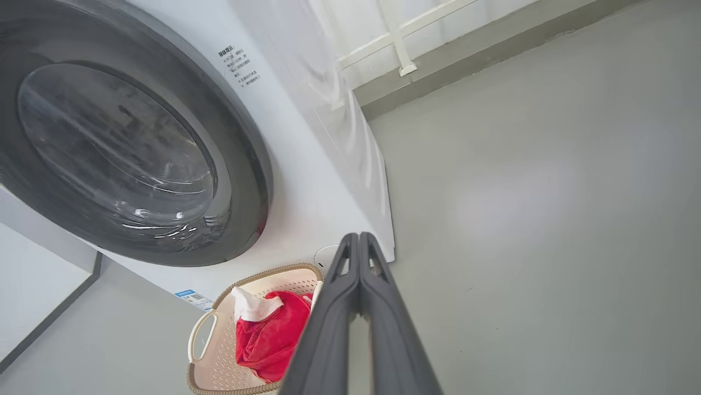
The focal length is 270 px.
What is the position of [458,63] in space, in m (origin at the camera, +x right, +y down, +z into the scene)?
(0.412, -0.591, 1.008)

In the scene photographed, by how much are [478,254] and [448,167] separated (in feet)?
1.003

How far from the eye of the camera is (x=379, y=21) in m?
1.046

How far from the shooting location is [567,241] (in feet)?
1.531

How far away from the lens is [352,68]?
3.928 ft

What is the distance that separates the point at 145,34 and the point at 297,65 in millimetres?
191

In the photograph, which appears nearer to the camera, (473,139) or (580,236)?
(580,236)

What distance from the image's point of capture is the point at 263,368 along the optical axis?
0.491m

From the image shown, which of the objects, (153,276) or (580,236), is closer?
(580,236)

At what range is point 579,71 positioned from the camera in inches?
29.57

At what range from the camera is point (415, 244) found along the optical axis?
24.70 inches

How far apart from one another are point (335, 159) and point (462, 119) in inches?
24.67

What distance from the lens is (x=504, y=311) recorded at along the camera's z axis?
17.40 inches

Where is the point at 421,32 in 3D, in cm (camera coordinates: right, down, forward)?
(30.0, -78.4, 110.8)

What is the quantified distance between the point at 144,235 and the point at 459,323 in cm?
62.3

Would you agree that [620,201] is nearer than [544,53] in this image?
Yes

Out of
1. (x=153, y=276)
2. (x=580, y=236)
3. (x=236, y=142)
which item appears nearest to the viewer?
(x=236, y=142)

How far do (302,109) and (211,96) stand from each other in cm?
11.4

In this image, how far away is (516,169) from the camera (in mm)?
627

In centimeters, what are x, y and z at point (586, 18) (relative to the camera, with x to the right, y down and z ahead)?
(81.3, -68.9, 86.8)

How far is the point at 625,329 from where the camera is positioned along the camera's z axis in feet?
1.150

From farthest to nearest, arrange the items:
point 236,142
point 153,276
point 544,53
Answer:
point 544,53, point 153,276, point 236,142

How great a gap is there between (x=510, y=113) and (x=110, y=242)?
1047 mm
